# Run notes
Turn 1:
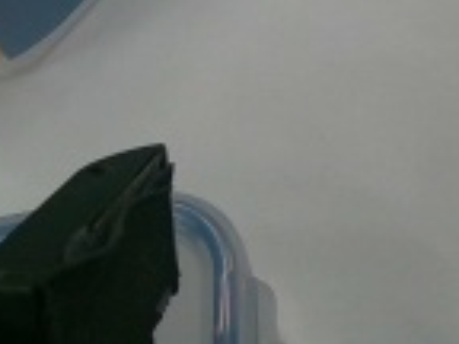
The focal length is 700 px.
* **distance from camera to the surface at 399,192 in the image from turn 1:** 186 millimetres.
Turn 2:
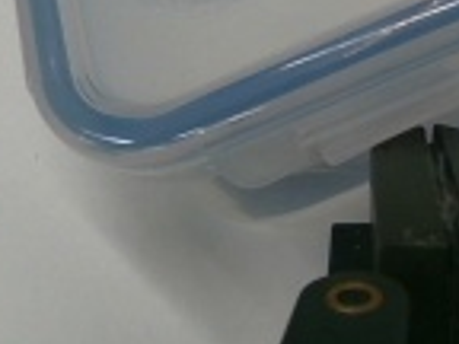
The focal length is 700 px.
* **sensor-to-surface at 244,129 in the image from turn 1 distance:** 212 millimetres.
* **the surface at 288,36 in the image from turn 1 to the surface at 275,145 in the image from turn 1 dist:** 41 millimetres.
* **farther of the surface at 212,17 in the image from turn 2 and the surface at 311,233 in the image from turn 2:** The surface at 212,17 in the image from turn 2.
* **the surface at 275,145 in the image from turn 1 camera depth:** 206 millimetres.
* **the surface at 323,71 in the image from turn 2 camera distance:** 92 millimetres.
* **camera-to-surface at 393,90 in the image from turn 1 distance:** 203 millimetres.
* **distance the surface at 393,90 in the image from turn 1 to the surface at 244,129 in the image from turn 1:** 47 millimetres.
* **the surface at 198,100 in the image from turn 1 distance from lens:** 223 millimetres.
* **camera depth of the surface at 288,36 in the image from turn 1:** 225 millimetres.
